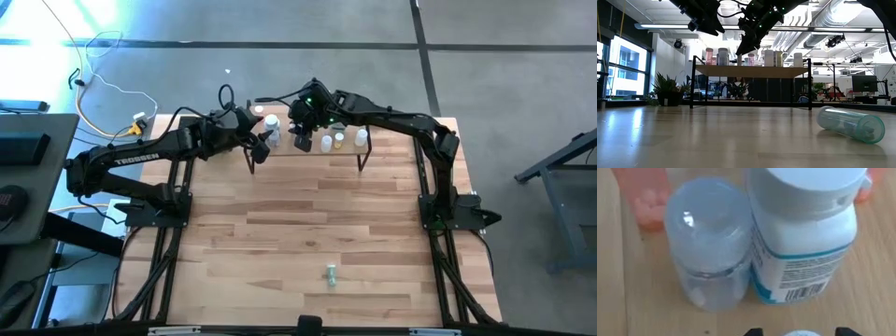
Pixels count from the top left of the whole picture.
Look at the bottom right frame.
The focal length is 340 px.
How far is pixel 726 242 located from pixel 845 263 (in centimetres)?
8.9

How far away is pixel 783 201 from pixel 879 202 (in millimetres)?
121

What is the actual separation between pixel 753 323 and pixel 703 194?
72 millimetres

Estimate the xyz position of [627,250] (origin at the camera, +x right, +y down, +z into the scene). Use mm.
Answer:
(-63, 0, 183)

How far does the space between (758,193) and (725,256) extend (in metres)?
0.03

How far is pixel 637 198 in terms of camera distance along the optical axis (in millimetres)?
171

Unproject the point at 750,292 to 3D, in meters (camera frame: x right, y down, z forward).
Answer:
(0.002, 0.021, 0.174)

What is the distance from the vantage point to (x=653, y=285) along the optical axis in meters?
0.17

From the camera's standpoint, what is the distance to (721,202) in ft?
0.41

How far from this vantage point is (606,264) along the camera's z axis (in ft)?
1.12

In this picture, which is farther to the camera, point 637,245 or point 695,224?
point 637,245

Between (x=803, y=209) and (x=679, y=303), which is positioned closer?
(x=803, y=209)

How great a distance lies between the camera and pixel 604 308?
31.8 centimetres

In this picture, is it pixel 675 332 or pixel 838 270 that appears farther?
pixel 838 270

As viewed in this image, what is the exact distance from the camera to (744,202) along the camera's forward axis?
0.12 m

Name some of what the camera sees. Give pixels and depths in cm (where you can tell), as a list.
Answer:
- wide white jar [805, 201]: 10.6 cm
- clear bottle [707, 242]

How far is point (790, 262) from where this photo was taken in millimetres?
127

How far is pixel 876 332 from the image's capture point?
16.6 cm
